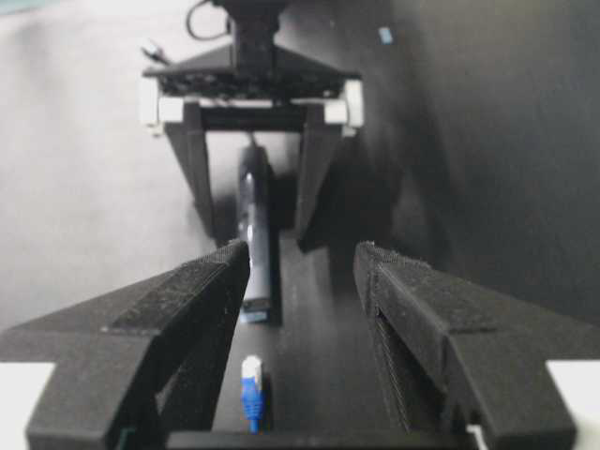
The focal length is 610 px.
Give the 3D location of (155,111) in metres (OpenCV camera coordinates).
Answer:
(-0.084, -0.073, 0.362)

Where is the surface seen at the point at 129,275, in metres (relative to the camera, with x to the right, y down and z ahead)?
(-0.117, 0.029, 0.428)

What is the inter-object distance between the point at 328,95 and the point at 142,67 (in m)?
0.245

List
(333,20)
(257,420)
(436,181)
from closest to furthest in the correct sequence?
(257,420)
(436,181)
(333,20)

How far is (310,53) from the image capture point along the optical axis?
53.6 cm

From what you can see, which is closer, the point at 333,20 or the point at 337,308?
the point at 337,308

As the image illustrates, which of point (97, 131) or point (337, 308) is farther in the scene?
point (97, 131)

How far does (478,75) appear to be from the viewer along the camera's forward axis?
19.72 inches

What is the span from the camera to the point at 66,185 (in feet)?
1.580

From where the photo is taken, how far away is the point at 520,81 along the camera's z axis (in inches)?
19.37

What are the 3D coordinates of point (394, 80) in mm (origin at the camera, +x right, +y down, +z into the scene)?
(82, -128, 508)

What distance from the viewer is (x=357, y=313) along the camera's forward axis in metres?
0.393

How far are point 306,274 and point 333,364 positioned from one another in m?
0.067

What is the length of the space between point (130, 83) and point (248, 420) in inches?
12.76

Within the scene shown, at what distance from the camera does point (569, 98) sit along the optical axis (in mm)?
477

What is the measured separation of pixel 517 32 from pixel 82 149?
382 mm

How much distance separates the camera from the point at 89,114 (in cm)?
52.3

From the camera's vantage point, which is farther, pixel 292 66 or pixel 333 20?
pixel 333 20

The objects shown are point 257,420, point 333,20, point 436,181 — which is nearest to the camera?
point 257,420

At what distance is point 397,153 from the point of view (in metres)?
0.464

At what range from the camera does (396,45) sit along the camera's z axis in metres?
0.531

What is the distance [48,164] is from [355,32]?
28.8 cm

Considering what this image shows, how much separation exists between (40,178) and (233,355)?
22.9 centimetres
